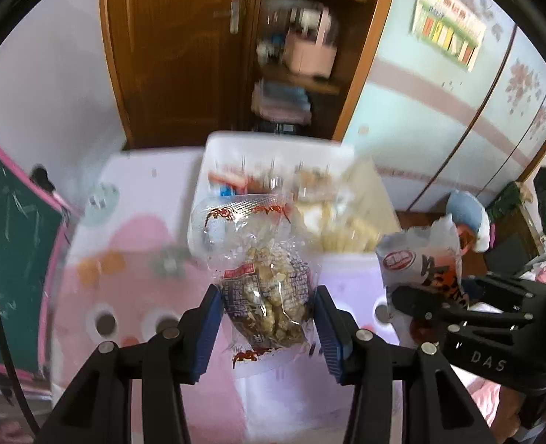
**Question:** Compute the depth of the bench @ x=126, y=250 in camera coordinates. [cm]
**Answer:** ~33.4cm

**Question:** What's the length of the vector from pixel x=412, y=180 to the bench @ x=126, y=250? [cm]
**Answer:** ~141.0cm

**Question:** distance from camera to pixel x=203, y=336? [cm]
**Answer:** ~7.4cm

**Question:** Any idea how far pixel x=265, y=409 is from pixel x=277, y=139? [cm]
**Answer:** ~45.1cm

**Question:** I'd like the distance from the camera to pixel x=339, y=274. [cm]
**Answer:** ~35.7cm

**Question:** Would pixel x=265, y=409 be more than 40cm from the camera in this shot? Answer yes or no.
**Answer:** no

